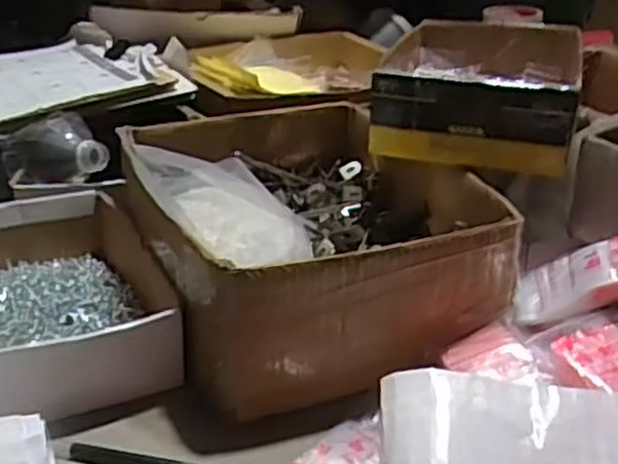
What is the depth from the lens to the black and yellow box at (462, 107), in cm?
80.8
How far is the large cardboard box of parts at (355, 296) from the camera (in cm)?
67.9
